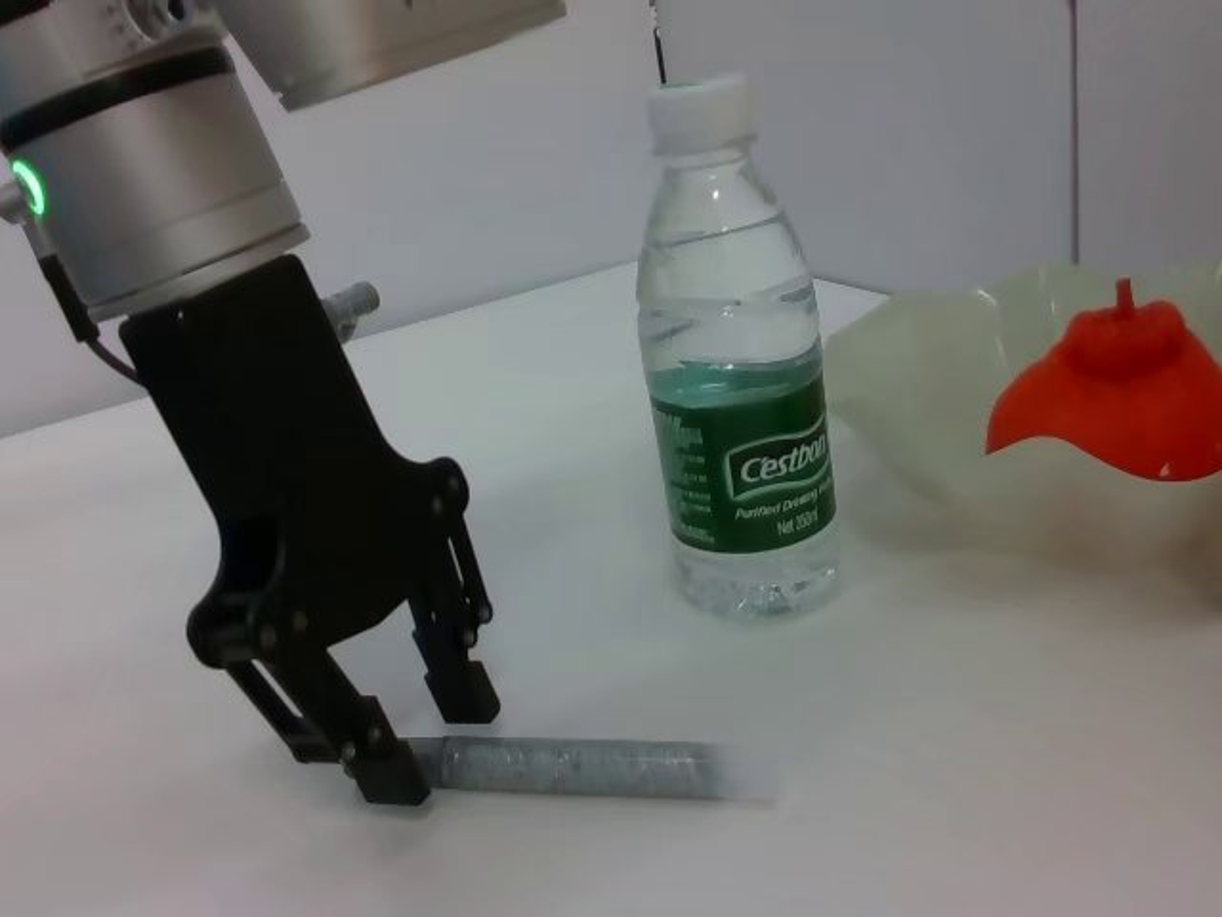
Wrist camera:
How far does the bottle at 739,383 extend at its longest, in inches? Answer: 7.1 in
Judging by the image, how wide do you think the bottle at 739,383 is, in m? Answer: 0.059 m
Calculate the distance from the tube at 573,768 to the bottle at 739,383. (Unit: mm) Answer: 131 mm
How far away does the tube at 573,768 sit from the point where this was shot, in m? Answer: 0.349 m
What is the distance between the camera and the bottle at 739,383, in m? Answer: 0.371 m
